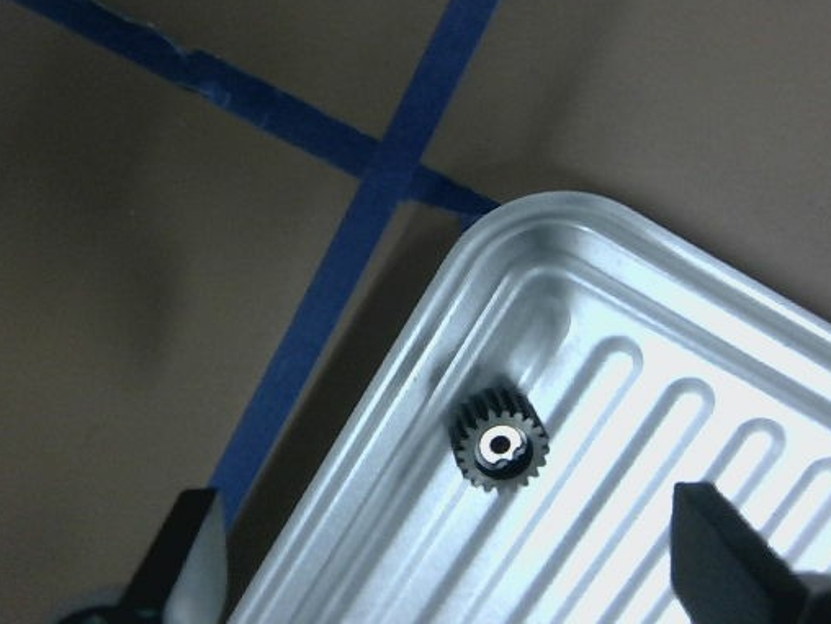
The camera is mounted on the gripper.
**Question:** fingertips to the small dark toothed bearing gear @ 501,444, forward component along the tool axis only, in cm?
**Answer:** about 1.5 centimeters

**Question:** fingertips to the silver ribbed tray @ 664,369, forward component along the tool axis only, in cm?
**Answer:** about 2.1 centimeters

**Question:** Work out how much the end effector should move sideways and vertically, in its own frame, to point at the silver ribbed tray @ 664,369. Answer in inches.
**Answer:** right: 2.1 inches; up: 0.9 inches

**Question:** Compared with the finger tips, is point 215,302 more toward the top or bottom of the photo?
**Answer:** top

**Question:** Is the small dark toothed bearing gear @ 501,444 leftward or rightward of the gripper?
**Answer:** right

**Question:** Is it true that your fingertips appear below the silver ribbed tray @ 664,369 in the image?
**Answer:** yes

